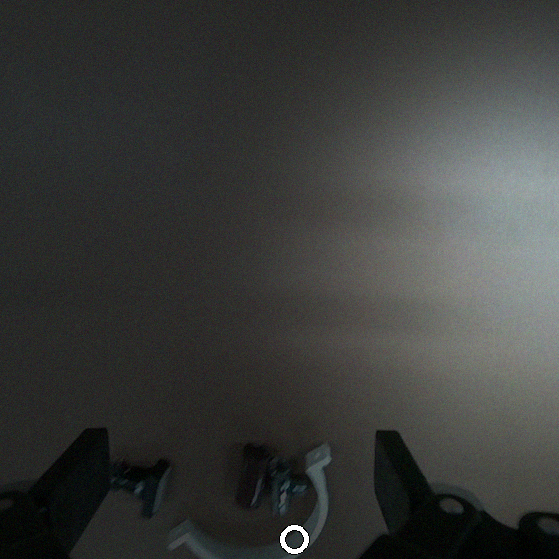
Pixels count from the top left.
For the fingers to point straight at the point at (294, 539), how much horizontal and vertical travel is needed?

The sideways and vertical offset from the gripper's axis to the point at (294, 539) is 3.6 cm to the right and 24.5 cm down.

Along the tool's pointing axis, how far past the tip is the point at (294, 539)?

The approach-axis offset between the TCP and the point at (294, 539) is 30.7 cm.

